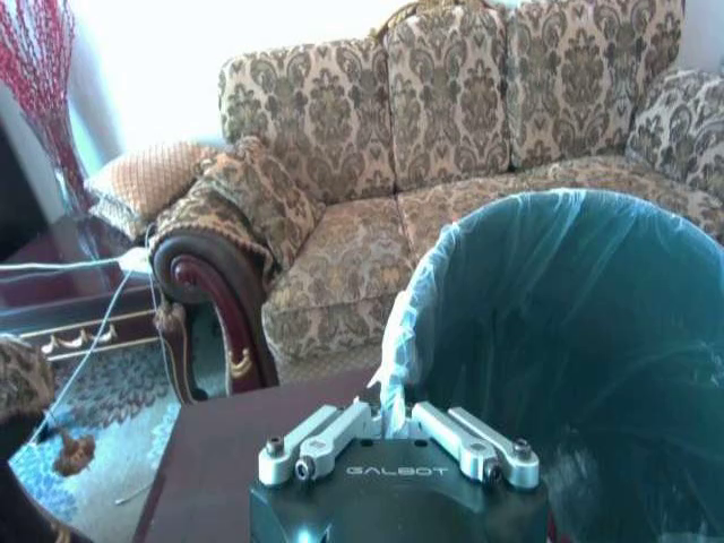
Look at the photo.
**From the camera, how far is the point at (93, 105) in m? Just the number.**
1.82

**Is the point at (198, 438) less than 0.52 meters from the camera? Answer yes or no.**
No

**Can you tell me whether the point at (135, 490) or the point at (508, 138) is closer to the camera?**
point at (135, 490)

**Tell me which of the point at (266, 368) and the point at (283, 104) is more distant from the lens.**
point at (283, 104)

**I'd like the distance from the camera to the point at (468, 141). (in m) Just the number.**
1.65

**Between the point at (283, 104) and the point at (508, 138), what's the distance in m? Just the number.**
1.01

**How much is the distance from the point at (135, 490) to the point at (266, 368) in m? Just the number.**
0.58

